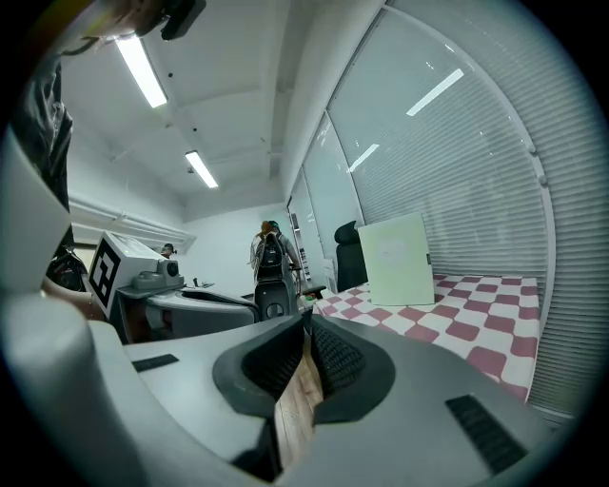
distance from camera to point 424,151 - 0.53 meters
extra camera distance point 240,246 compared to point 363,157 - 2.77 meters
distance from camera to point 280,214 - 4.04 meters
